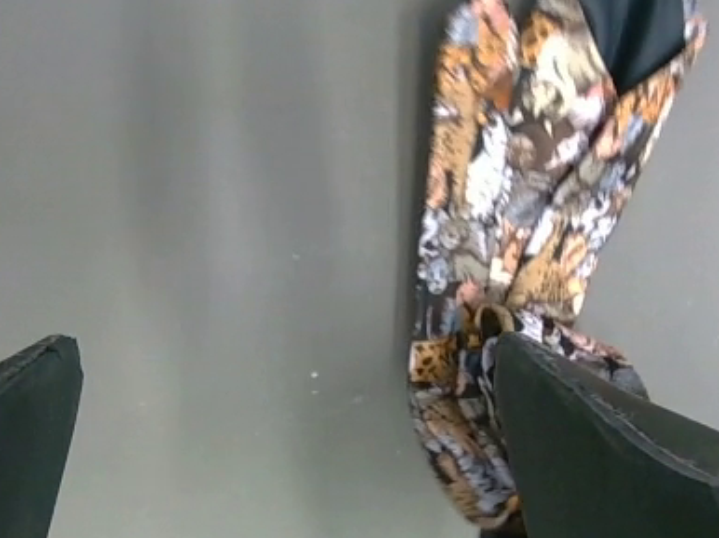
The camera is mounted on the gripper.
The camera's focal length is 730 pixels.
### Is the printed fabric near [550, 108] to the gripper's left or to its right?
Right for the printed fabric near [550, 108].

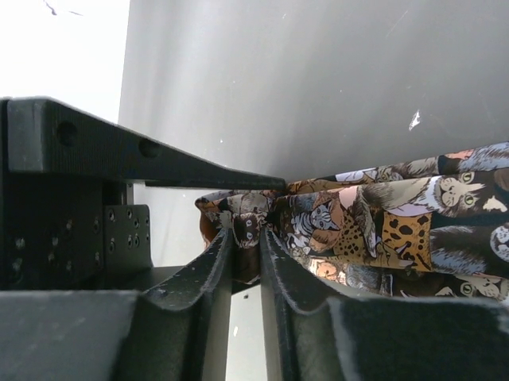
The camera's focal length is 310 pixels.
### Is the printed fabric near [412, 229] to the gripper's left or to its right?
Right for the printed fabric near [412, 229].

